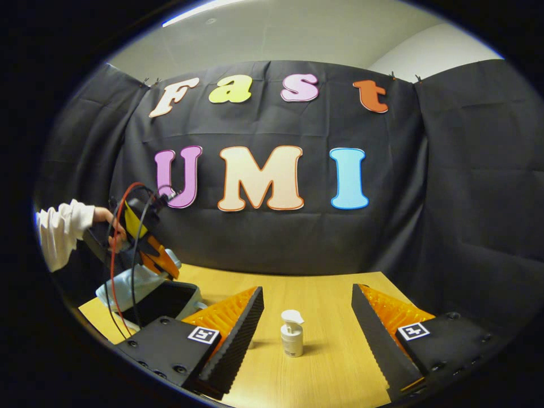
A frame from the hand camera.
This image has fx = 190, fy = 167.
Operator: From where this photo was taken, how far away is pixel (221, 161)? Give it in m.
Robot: In camera coordinates, pixel (221, 161) has a depth of 0.755 metres.
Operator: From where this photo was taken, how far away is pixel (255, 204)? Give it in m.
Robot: In camera coordinates, pixel (255, 204) has a depth of 0.740 metres.
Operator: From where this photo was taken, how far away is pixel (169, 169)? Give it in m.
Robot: In camera coordinates, pixel (169, 169) has a depth of 0.753 metres.
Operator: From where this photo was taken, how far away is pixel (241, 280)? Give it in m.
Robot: In camera coordinates, pixel (241, 280) has a depth of 0.700 metres.
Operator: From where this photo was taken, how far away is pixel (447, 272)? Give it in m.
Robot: In camera coordinates, pixel (447, 272) has a depth of 0.452 metres.
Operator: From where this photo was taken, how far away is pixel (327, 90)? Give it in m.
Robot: In camera coordinates, pixel (327, 90) has a depth of 0.759 metres.
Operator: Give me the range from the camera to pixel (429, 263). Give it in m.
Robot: Pixel (429, 263) has a depth from the camera of 0.581 metres.
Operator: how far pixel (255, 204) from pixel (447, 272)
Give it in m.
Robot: The 3D distance between pixel (255, 204) and pixel (447, 272) comes to 0.945 metres.
